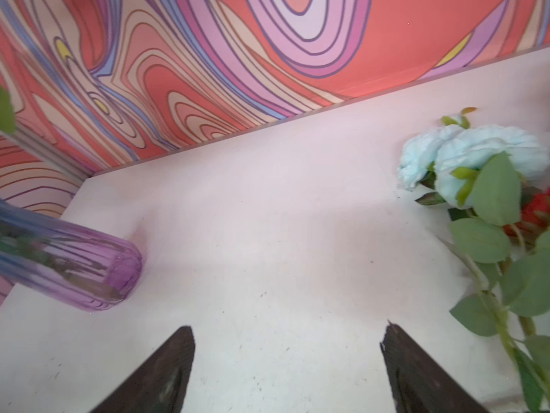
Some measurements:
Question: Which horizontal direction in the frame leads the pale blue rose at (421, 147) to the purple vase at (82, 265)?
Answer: Left

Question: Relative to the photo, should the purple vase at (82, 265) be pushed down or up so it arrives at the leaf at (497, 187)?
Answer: Up

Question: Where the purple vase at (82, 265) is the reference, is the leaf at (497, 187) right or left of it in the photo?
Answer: Right

